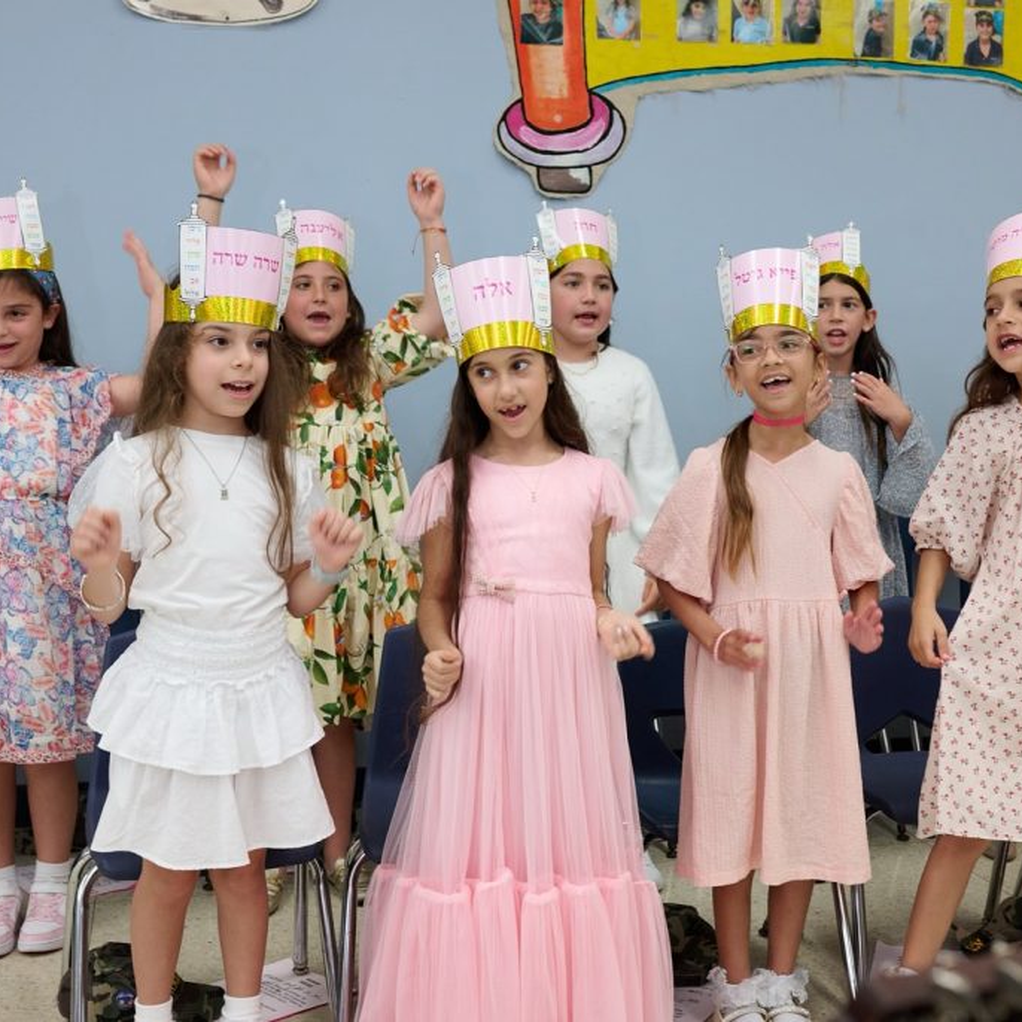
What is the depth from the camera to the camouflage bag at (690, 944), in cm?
279.3
